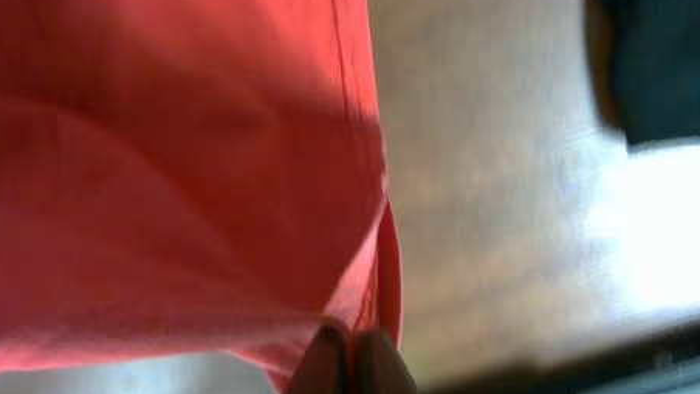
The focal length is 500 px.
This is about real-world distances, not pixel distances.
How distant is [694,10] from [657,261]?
0.130 m

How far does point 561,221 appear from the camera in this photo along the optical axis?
10.13 inches

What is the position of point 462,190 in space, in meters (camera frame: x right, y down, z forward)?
(0.057, -0.004, 0.255)

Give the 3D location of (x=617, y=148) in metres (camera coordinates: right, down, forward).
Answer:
(0.128, -0.024, 0.239)

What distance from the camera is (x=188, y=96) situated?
0.745 ft

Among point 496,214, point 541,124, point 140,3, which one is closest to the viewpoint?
point 140,3

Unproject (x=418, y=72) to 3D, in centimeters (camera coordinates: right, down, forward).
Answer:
(3.2, -5.8, 23.2)

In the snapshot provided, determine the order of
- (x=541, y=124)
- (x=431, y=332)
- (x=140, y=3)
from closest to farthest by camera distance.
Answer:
(x=140, y=3)
(x=541, y=124)
(x=431, y=332)

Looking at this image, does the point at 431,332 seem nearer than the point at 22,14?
No

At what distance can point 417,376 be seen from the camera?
30.8 cm

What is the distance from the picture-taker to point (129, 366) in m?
0.322

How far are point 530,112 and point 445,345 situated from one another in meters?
0.142

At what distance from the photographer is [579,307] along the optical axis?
27.9 centimetres

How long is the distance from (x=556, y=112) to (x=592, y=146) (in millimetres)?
25

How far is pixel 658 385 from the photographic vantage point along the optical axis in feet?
0.910

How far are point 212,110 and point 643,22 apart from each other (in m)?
0.188

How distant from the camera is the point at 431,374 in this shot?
1.005 ft

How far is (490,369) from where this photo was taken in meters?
0.301

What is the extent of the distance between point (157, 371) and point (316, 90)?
0.214 meters

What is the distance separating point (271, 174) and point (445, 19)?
0.106 m

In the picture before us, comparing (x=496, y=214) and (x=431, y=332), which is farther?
(x=431, y=332)

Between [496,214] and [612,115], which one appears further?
[496,214]

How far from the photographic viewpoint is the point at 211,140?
233 mm
